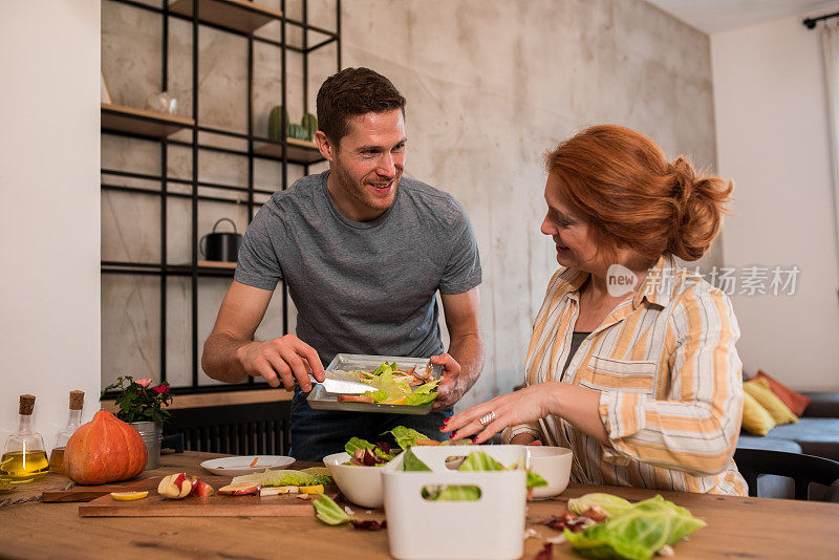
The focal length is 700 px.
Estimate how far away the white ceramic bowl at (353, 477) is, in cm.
112.7
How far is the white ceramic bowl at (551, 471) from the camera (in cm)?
115.5
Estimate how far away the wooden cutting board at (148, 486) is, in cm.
133.5
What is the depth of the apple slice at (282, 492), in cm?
121.4
